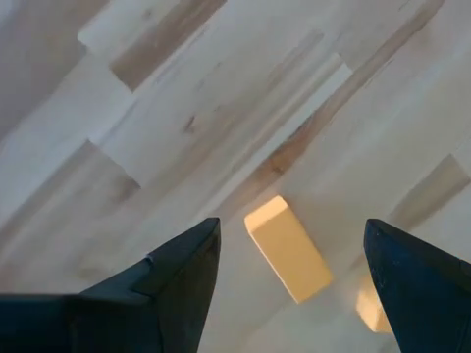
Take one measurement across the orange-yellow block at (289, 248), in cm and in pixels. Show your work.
True size ≈ 2.9 cm
Endpoints: (269, 262), (308, 236)
Apparent size = √((308 - 269)² + (262 - 236)²) = 47 px
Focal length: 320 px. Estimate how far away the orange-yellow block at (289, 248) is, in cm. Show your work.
Distance from the camera = focal length × true size / apparent size = 320 × 2.9 / 47 = 19.7 cm
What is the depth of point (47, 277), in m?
0.20
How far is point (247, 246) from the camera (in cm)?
22.1
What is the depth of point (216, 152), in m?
0.21
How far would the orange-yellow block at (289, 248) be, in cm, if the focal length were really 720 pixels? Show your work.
Distance from the camera = focal length × true size / apparent size = 720 × 2.9 / 47 = 44.4 cm
